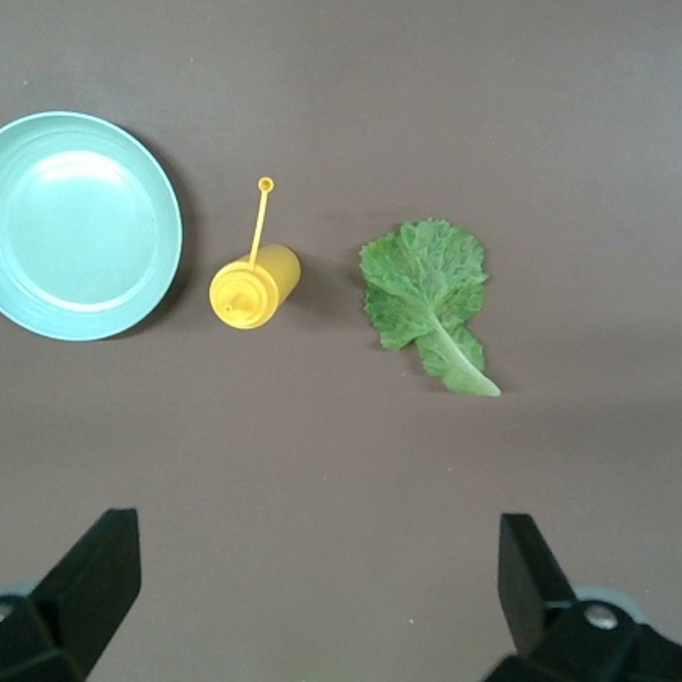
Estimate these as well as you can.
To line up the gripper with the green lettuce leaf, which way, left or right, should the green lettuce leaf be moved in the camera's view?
Left.

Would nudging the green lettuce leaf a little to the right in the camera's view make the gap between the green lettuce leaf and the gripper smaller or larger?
Larger.

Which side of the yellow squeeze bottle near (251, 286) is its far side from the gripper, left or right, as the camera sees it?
Left.

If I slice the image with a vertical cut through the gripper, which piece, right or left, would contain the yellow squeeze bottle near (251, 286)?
Left.

